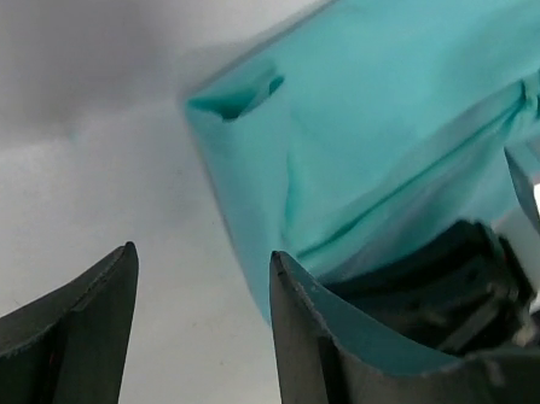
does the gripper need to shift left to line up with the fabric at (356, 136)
No

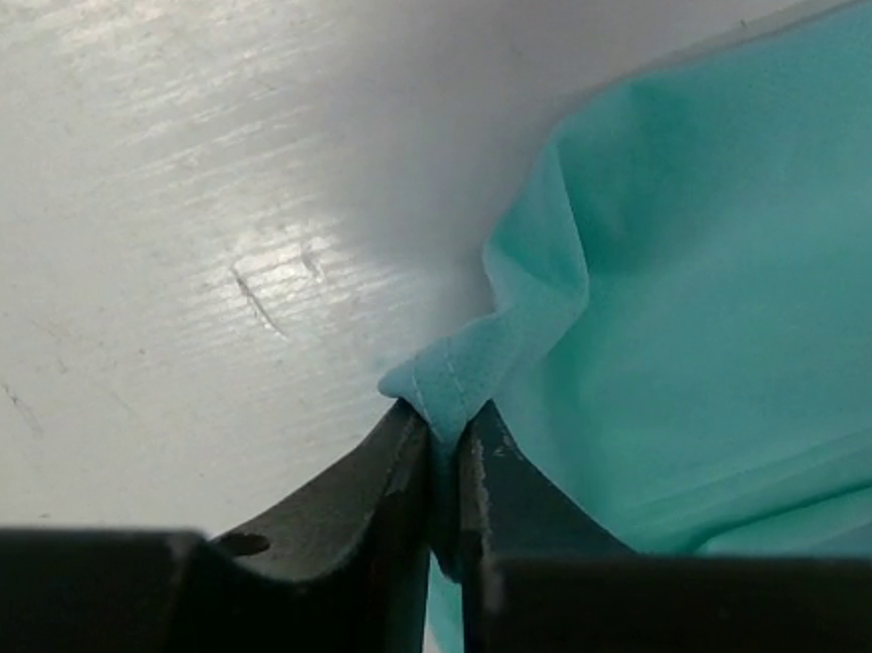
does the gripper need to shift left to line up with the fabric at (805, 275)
No

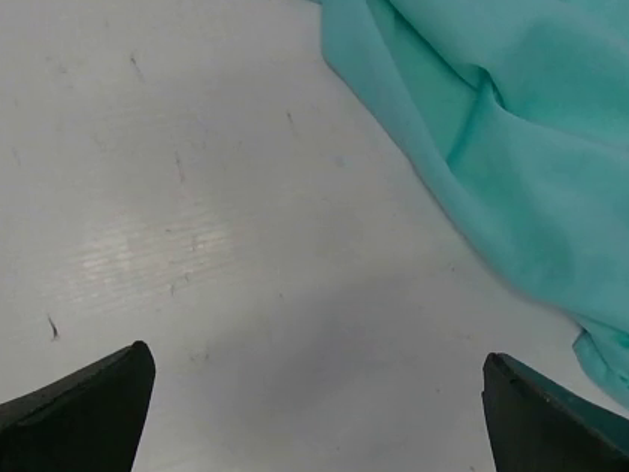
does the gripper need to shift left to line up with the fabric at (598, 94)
No

